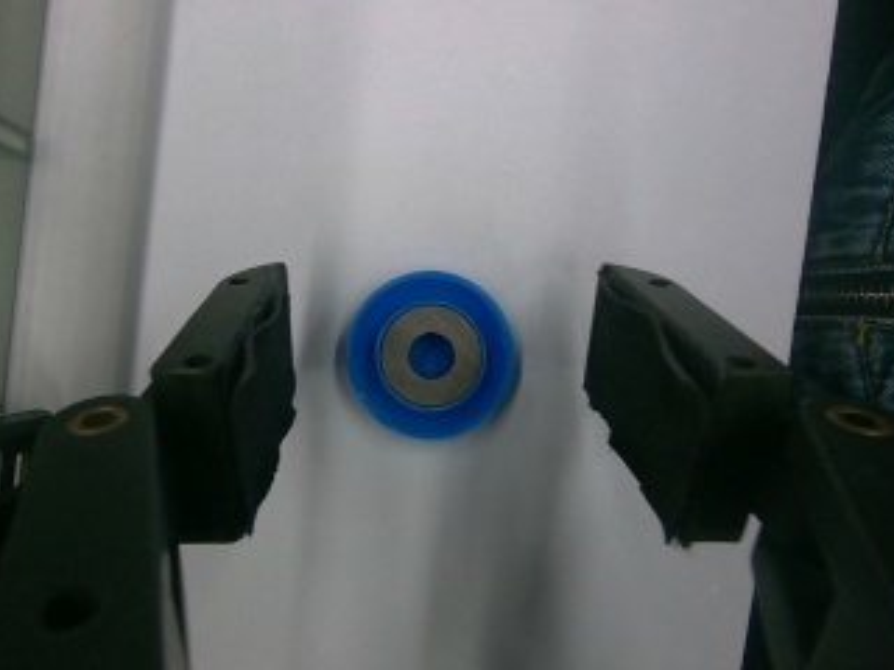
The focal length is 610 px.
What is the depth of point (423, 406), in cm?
11.0
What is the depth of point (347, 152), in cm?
11.3
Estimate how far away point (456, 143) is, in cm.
11.3
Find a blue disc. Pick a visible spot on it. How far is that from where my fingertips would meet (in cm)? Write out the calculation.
Where the fingertips would meet: pixel (456, 346), depth ~ 11.2 cm
Blue disc: pixel (428, 344), depth ~ 11.1 cm
Ahead = object depth - fingertip depth = 11.1 - 11.2 = -0.1 cm
Right of the fingertips ~ -0.5 cm
Down from the fingertips ~ 0.0 cm
Total distance = sqrt(ahead**2 + right**2 + down**2) = sqrt((-0.1)**2 + (-0.5)**2 + 0.0**2) = 0.5 cm
